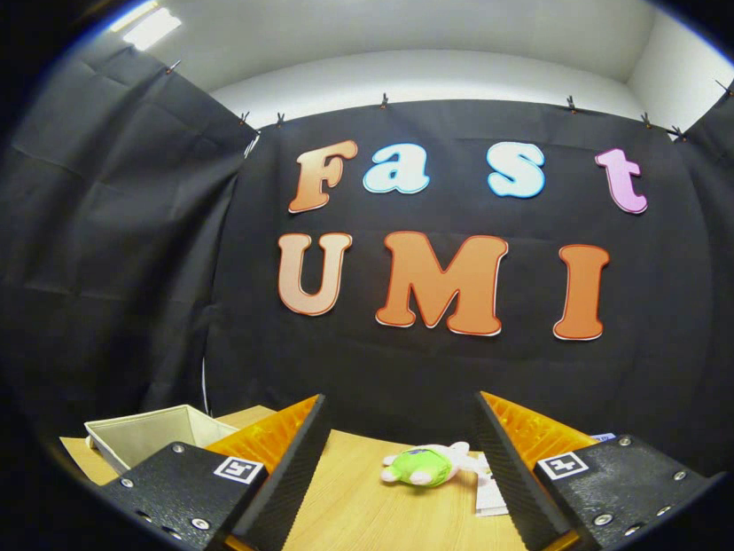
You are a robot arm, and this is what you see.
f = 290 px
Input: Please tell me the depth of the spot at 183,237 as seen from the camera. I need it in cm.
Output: Its depth is about 98.2 centimeters.
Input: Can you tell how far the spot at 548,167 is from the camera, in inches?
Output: Estimated at 30.2 inches.
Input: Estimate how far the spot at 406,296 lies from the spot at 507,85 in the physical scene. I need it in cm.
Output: The distance is about 165.3 centimeters.
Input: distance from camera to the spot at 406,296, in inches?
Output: About 33.2 inches.
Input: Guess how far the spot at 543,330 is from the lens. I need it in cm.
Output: Roughly 67.1 centimeters from the viewpoint.
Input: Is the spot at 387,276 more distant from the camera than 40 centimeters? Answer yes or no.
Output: Yes.
